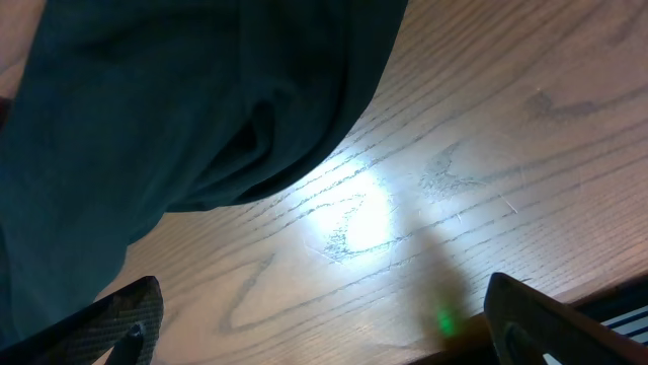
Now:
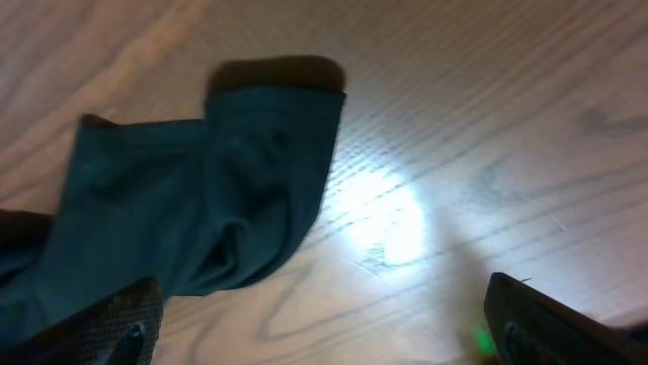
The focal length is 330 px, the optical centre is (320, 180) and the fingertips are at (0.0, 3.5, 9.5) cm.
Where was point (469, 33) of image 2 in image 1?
[424, 17]
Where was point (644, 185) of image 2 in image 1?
[585, 167]
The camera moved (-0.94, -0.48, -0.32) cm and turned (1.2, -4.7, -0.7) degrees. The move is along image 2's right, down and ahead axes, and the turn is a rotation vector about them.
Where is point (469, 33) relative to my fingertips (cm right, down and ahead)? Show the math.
In image 1: (424, 17)
Lens distortion: small
Without the rotation = (424, 17) rotated by (-1.2, 4.7, 0.7) degrees = (455, 22)
Disparity in x = 455 − 469 = -14 px
Pixels from centre = 455 − 320 = 135 px
Depth = (focal length × move right − pixels from centre × move ahead) ÷ disparity = (330 × (-0.94) − 135 × (-0.32)) ÷ (-14) = (-310.2 − (-43.2)) ÷ (-14) = -267 ÷ (-14) = 19.1 cm
Right of the camera = (x − centre x) × depth ÷ focal length = (469 − 320) × 19.1 ÷ 330 = 8.6 cm
Down from the camera = (y − centre y) × depth ÷ focal length = (33 − 180) × 19.1 ÷ 330 = -8.5 cm
From the fingertips = (right, down, depth) − fingertips = (8.6, -8.5, 19.1) − (0.0, 3.5, 9.5) = (8.6, -12.0, 9.6) cm
Between the fingers? no
